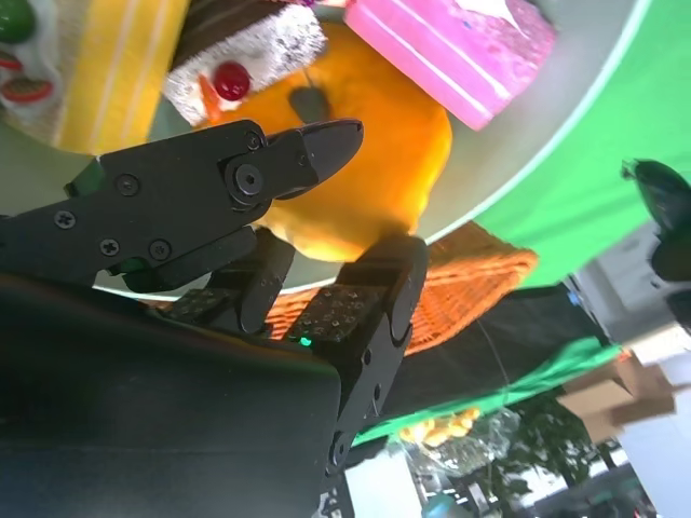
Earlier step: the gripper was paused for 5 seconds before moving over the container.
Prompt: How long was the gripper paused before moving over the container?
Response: 5 seconds

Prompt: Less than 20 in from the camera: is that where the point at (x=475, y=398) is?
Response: Nope

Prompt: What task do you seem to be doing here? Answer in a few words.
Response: Picking up toy-like items

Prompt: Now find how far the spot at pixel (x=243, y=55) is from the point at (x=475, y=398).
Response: 37.7 in

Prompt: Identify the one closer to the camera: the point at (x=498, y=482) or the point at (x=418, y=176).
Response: The point at (x=418, y=176)

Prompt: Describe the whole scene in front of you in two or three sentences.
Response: My black gripper is over a pale, round-edged container holding a soft-looking orange object, a pink item, a yellow striped item and other colourful pieces. An orange woven object sits beside the container, near a bright green surface. Cardboard boxes and other clutter are visible in the background.

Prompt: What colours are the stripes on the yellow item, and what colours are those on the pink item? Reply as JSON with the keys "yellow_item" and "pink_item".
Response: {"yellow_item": "white", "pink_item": "white"}

